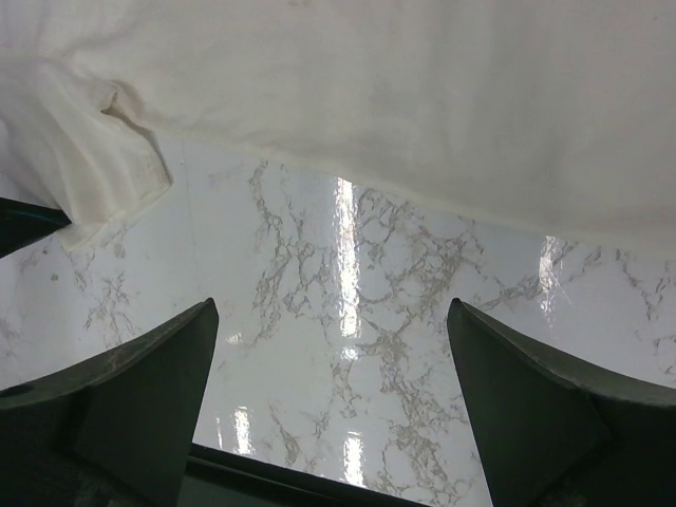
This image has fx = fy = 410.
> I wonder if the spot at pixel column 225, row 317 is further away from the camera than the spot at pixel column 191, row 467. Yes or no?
No.
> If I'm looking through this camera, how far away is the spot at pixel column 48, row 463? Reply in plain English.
The depth of the spot at pixel column 48, row 463 is 0.063 meters.
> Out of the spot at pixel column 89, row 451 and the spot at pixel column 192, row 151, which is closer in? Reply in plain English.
Between the spot at pixel column 89, row 451 and the spot at pixel column 192, row 151, the one that comes first in depth is the spot at pixel column 89, row 451.
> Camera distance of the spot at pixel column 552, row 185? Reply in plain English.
The depth at the spot at pixel column 552, row 185 is 0.214 meters.
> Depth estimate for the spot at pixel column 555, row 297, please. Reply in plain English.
The spot at pixel column 555, row 297 lies at roughly 0.225 meters from the camera.
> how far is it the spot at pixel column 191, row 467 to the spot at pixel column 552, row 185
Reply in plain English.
The actual distance between the spot at pixel column 191, row 467 and the spot at pixel column 552, row 185 is close to 0.365 meters.
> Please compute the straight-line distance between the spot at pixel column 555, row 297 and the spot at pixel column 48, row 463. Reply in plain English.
The segment joining the spot at pixel column 555, row 297 and the spot at pixel column 48, row 463 has a length of 0.231 meters.
